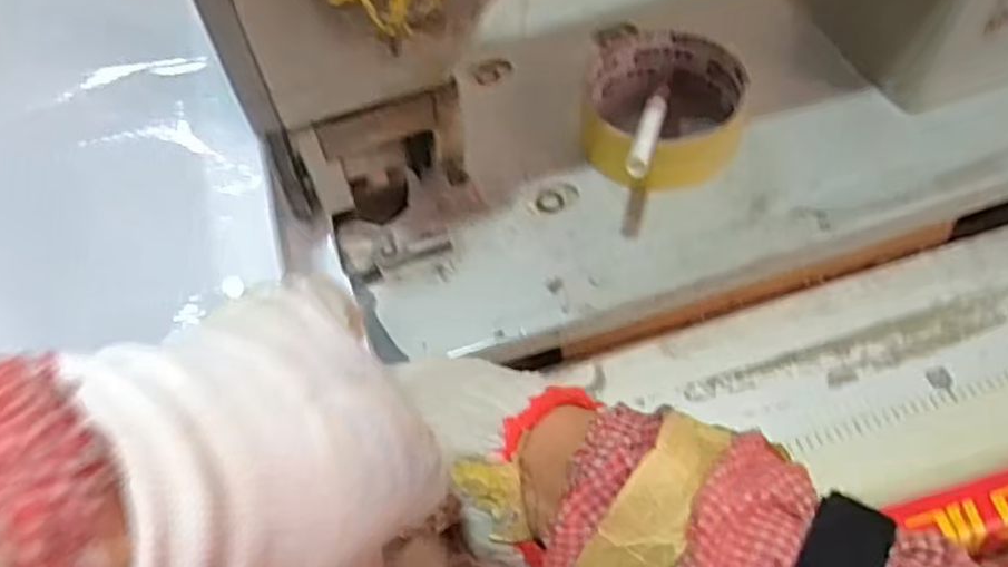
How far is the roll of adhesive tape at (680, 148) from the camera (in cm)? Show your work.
Edges: (582, 110), (746, 110)
True span ≈ 8.2 cm
Span in the image = 746 − 582 = 164 px
Focal length ≈ 750 px
Depth = focal length × true span / span in the image = 750 × 8.2 / 164 = 37.5 cm
